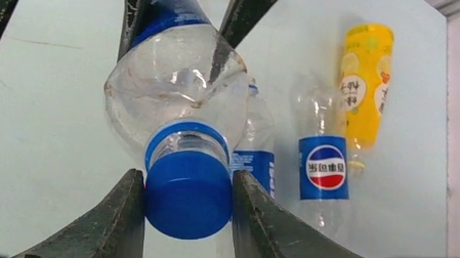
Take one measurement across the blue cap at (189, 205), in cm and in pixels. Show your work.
Physical size: about 2.9 cm
Endpoints: (189, 151), (189, 239)
Size in pixels = 239 - 151 = 88 px
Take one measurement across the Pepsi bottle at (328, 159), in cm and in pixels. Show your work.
Physical size: about 5.5 cm
Endpoints: (299, 160), (345, 159)
Size in pixels = sqrt((345 - 299)^2 + (160 - 159)^2) = 46 px
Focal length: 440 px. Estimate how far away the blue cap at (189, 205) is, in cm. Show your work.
Depth = focal length * physical size / size in pixels = 440 * 2.9 / 88 = 14.5 cm
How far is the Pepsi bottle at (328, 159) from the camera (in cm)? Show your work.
Depth = focal length * physical size / size in pixels = 440 * 5.5 / 46 = 52.6 cm
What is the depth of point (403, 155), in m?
0.691
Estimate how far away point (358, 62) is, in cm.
60.3
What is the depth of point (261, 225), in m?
0.095
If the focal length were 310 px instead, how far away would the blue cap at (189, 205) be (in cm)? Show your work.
Depth = focal length * physical size / size in pixels = 310 * 2.9 / 88 = 10.2 cm
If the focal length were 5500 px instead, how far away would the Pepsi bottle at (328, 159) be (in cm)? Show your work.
Depth = focal length * physical size / size in pixels = 5500 * 5.5 / 46 = 657.6 cm
